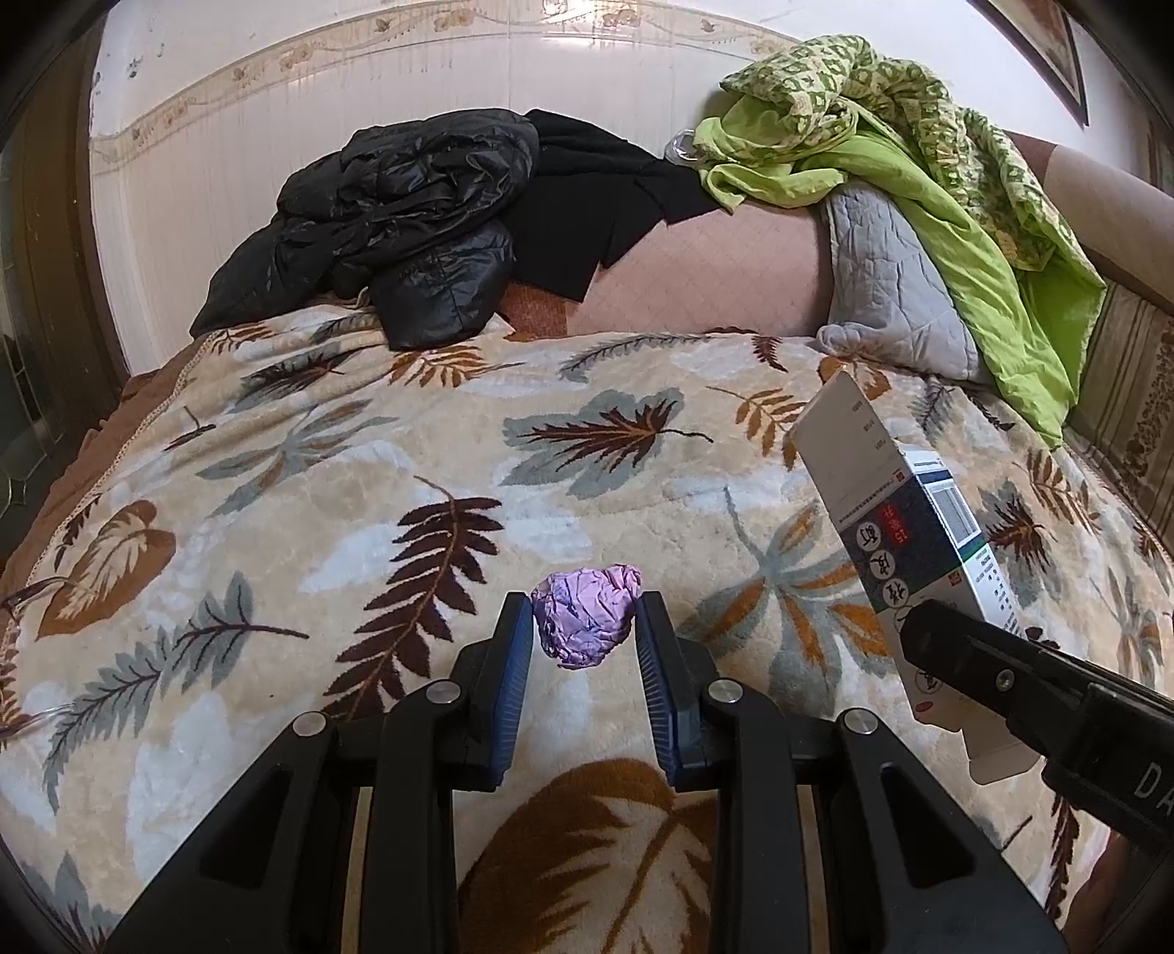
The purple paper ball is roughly 26 millimetres across.
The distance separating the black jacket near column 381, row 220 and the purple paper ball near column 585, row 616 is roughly 507 millimetres.
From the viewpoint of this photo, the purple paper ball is 111 millimetres away.
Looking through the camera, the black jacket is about 410 millimetres away.
